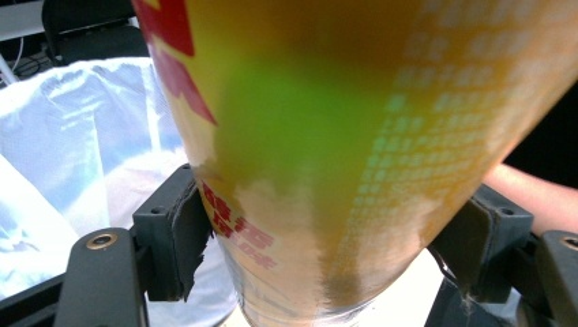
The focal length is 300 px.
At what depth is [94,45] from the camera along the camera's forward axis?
4.146ft

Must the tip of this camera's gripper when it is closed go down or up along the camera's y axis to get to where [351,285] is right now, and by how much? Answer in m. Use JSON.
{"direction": "down", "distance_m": 0.024}

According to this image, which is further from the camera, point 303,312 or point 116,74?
point 116,74

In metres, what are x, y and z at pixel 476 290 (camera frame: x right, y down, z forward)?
(0.047, 0.032, 0.074)

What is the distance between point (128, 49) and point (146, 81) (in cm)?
115.6

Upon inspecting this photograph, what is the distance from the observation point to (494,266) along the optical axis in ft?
0.233

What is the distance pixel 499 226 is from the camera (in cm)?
6.8

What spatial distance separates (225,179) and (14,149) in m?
0.290

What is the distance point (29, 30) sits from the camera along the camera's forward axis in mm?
1120

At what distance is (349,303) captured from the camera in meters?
0.085

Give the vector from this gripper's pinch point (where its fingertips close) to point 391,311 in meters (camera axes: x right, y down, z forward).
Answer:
(0.136, 0.202, 0.303)

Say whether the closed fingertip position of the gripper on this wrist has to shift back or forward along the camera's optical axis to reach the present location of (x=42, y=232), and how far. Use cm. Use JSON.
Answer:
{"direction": "forward", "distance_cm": 12.8}

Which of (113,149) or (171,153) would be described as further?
(171,153)

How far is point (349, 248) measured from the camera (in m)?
0.062

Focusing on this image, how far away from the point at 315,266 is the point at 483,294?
0.044 meters

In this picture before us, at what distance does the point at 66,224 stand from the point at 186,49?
0.966 ft

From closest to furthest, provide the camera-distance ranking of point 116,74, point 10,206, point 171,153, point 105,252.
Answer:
point 105,252
point 10,206
point 116,74
point 171,153

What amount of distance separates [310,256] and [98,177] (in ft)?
1.102

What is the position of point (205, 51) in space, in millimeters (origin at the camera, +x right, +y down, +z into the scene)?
(-11, -14, 38)

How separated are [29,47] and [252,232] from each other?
1696mm

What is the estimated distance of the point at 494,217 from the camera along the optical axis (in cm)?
6.9

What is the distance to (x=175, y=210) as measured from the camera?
71 millimetres

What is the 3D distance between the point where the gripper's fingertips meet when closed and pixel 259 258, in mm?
48

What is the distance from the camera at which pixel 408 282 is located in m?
0.446

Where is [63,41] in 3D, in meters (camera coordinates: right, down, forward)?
(-0.978, -0.530, 1.271)

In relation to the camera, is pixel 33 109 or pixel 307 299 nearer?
pixel 307 299

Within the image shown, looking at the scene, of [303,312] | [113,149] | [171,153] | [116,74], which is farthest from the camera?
[171,153]
